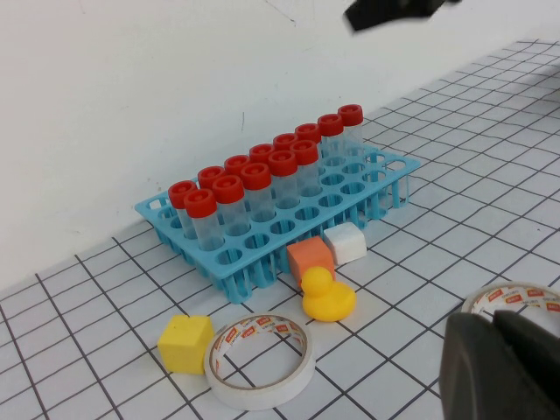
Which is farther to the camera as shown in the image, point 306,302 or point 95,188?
point 95,188

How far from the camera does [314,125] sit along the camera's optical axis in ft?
1.929

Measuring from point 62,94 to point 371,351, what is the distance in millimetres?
402

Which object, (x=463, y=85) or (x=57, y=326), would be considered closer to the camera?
(x=57, y=326)

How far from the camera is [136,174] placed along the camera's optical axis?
0.641 metres

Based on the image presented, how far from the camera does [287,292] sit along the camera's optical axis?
51.8cm

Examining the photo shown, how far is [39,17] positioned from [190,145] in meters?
0.219

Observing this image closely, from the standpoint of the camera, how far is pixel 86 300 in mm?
558

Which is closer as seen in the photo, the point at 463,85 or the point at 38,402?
the point at 38,402

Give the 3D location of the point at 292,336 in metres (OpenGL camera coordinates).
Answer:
(0.008, -0.106, -0.457)

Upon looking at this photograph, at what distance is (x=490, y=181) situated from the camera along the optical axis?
2.124ft

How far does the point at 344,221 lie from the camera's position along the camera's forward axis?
56.9 centimetres

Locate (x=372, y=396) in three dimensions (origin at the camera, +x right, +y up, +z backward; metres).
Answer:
(0.067, -0.137, -0.400)

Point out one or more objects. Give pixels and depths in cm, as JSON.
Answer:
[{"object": "tape roll", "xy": [515, 296], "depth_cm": 45.8}]

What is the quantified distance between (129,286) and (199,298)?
3.48 inches

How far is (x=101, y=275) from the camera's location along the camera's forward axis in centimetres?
59.4

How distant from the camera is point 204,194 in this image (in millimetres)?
496

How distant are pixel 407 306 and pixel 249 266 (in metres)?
0.152
